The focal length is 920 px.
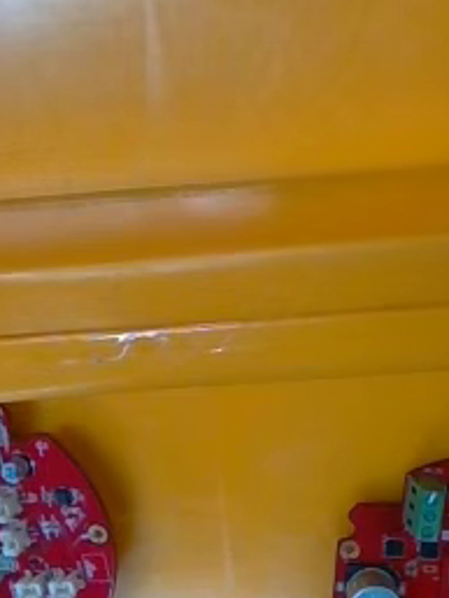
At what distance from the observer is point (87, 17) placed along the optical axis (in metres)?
0.25

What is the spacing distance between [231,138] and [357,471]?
0.346ft

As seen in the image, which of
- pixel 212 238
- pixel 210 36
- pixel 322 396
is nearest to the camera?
pixel 212 238

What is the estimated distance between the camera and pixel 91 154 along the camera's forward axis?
0.26m

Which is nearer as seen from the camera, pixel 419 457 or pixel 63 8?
pixel 63 8

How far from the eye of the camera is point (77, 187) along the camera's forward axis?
0.851 feet

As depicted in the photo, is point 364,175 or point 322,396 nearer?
point 364,175

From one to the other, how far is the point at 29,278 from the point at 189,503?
11.1 centimetres

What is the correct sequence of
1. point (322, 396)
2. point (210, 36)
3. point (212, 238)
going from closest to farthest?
point (212, 238) < point (210, 36) < point (322, 396)

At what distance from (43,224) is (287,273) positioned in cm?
7.4

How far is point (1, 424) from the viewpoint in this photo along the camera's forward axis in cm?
26.9

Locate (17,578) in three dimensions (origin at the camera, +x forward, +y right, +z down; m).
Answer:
(0.281, -0.062, 0.085)

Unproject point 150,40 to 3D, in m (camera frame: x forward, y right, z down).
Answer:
(0.247, -0.019, -0.068)

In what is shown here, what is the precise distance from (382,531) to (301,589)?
0.117 feet

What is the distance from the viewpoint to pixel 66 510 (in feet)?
0.89

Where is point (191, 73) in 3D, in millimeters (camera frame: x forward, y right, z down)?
(248, -8, -60)

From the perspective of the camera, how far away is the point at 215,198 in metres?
0.24

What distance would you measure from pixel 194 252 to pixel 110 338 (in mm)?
26

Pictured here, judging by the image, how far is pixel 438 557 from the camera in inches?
10.70

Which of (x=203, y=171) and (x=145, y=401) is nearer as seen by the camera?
(x=203, y=171)

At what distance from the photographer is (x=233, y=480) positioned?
27.9 cm

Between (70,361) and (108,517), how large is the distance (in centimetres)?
8.4

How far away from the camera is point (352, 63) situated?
24.2 centimetres
